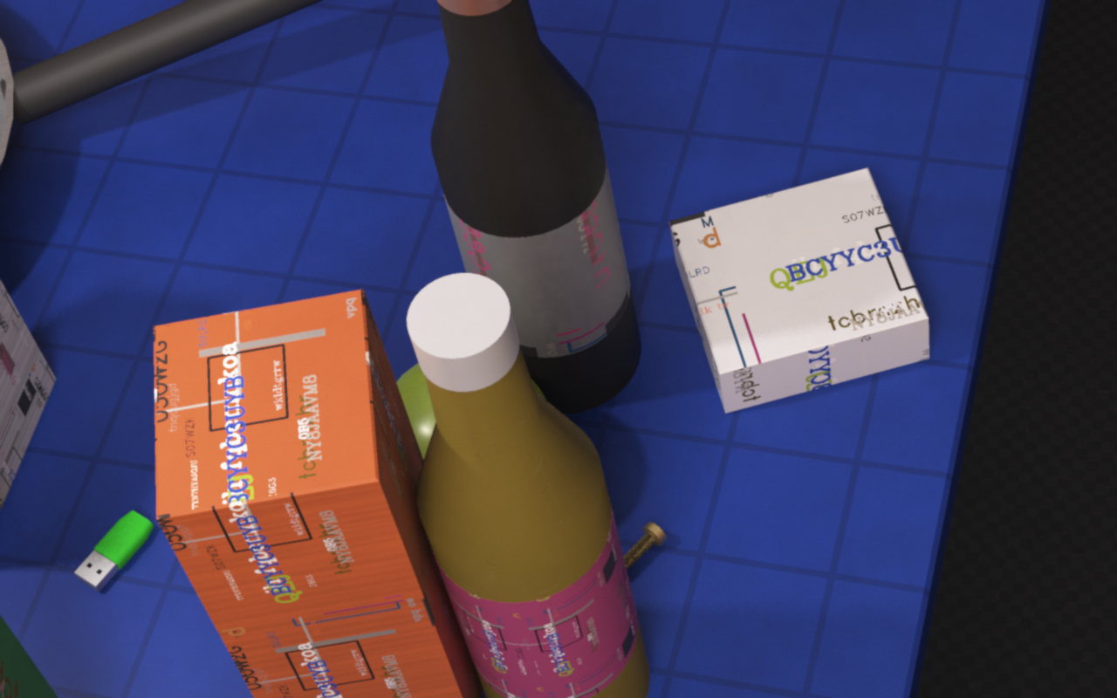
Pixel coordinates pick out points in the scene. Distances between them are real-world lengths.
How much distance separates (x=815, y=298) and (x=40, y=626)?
324 mm

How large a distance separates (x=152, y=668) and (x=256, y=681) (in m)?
0.131

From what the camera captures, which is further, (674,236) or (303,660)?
(674,236)

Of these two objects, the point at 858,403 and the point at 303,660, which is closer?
the point at 303,660

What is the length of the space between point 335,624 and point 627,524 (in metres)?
0.179

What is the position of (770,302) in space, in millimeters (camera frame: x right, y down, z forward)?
(82, -18, 909)

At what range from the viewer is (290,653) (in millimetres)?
757

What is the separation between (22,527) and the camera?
36.72 inches

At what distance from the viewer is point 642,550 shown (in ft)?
2.888

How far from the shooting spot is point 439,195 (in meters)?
1.000

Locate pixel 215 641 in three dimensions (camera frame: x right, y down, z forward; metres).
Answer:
(-0.130, 0.111, 0.890)

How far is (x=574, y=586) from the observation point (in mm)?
752

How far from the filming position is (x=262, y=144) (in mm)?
1031

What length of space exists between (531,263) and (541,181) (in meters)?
0.043

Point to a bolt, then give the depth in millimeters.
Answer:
(645, 543), 881 millimeters

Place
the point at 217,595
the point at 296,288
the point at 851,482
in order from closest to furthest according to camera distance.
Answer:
the point at 217,595 < the point at 851,482 < the point at 296,288

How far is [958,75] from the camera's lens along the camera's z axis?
0.998 meters

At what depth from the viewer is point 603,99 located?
3.339 feet

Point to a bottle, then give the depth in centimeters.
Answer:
(518,511), 71.9 centimeters
